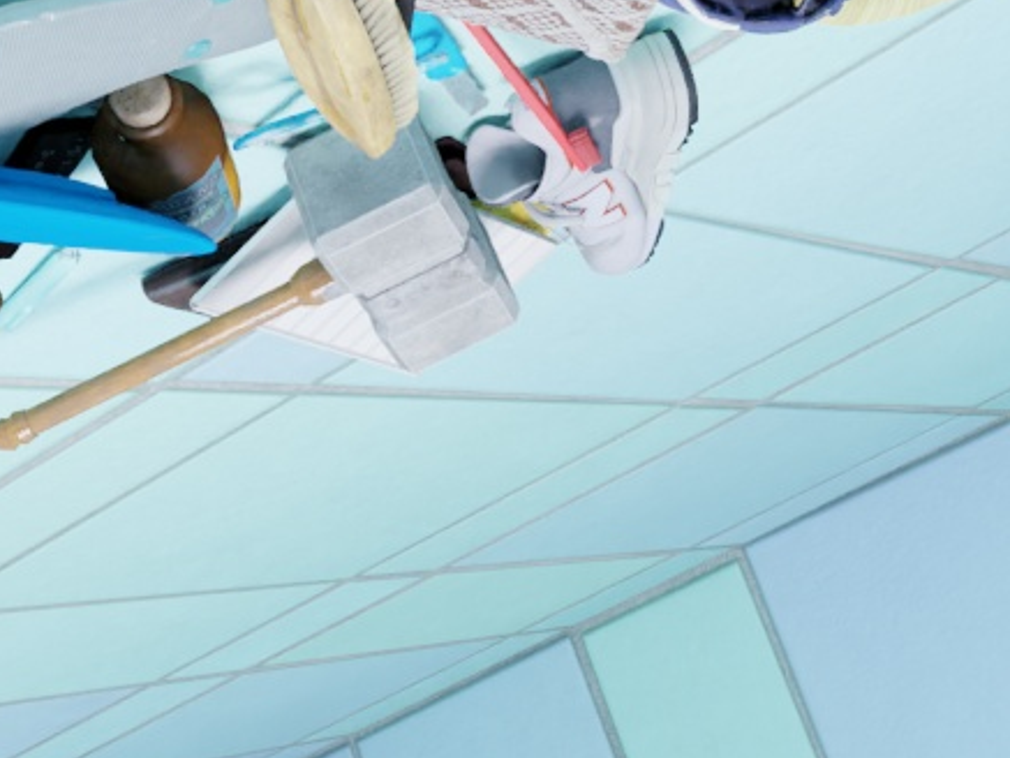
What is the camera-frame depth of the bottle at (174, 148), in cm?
109.9
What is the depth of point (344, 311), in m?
1.359
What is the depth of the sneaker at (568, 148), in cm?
133.1
